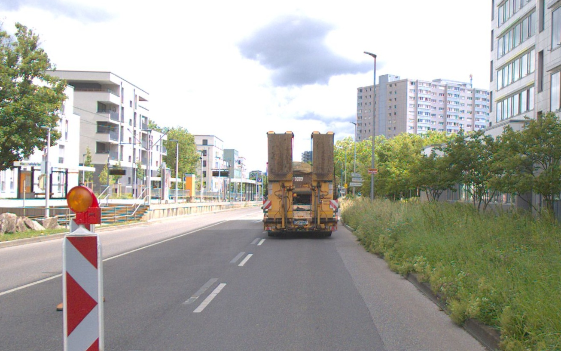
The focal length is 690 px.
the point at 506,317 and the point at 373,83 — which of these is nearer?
the point at 506,317

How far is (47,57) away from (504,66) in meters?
44.5

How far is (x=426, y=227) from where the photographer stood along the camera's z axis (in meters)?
15.6

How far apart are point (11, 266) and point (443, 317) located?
10314mm

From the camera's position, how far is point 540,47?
38.9m

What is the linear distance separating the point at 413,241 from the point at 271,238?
11.9 meters

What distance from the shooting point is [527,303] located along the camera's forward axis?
5.82 m

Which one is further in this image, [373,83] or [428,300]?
[373,83]

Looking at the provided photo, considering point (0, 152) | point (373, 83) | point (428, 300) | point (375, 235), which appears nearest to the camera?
point (428, 300)

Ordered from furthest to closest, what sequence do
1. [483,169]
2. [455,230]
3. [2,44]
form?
[2,44]
[483,169]
[455,230]

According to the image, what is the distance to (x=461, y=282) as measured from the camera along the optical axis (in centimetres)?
914

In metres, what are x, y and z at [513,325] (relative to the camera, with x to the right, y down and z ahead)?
(2.21, 1.36, 6.43)

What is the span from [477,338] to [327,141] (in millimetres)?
16145

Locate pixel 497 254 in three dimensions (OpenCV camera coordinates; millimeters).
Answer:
(3808, 1330, 11927)

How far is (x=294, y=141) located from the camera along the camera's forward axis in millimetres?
23201

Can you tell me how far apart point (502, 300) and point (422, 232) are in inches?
271

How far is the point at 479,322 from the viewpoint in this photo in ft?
24.7

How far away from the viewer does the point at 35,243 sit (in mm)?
22100

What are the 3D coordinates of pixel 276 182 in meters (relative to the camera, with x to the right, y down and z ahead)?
(-0.12, 0.21, 23.20)

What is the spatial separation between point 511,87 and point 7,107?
151 feet

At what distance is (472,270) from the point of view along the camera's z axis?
32.3 ft

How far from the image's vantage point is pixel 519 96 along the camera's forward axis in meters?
66.2

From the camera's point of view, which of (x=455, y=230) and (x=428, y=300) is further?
(x=455, y=230)
